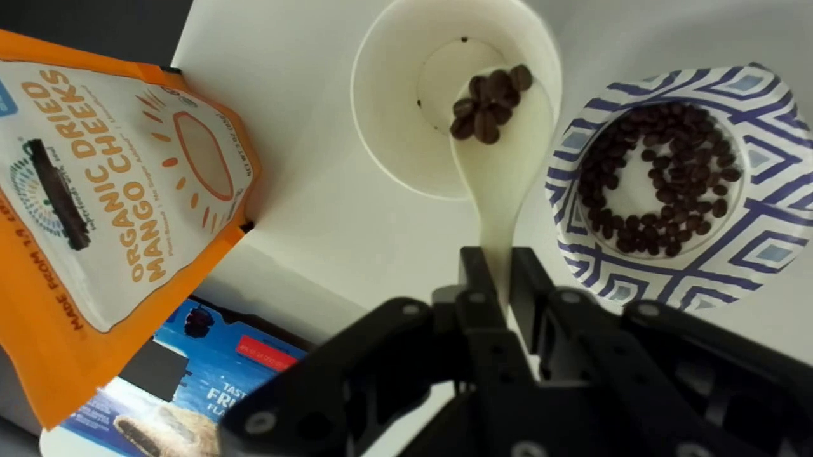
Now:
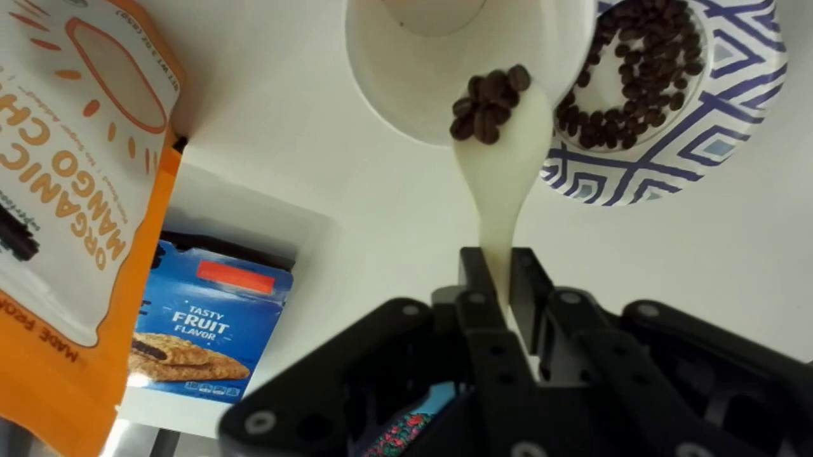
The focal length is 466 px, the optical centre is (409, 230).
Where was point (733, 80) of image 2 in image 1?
[775, 183]
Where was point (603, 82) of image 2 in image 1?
[634, 187]
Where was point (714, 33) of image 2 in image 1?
[744, 139]
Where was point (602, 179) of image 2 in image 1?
[643, 283]
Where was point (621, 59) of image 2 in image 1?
[649, 164]
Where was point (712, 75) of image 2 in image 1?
[753, 181]
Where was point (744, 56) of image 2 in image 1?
[780, 158]
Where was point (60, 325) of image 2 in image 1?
[80, 303]
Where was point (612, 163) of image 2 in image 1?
[655, 270]
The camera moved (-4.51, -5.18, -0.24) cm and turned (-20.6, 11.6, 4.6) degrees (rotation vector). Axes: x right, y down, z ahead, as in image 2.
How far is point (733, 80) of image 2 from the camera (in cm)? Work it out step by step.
Same point in image 1: (775, 183)
Lens distortion: small
With the camera's turn undone = (775, 183) rotated by (20.6, -11.6, -4.6) degrees = (660, -9)
Parallax in y = -9 − 80 = -89 px
Pixels from centre = -9 − 230 = -239 px
Depth = (focal length × move down − pixels from centre × move ahead) ÷ parallax = (466 × (-5.18) − (-239) × (-0.24)) ÷ (-89) = (-2413.88 − 57.36) ÷ (-89) = -2471.24 ÷ (-89) = 27.8 cm
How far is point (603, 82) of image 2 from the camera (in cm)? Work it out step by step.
Same point in image 1: (634, 187)
Lens distortion: small
With the camera's turn undone = (634, 187) rotated by (20.6, -11.6, -4.6) degrees = (532, -1)
Parallax in y = -1 − 82 = -83 px
Pixels from centre = -1 − 230 = -231 px
Depth = (focal length × move down − pixels from centre × move ahead) ÷ parallax = (466 × (-5.18) − (-231) × (-0.24)) ÷ (-83) = (-2413.88 − 55.44) ÷ (-83) = -2469.32 ÷ (-83) = 29.8 cm
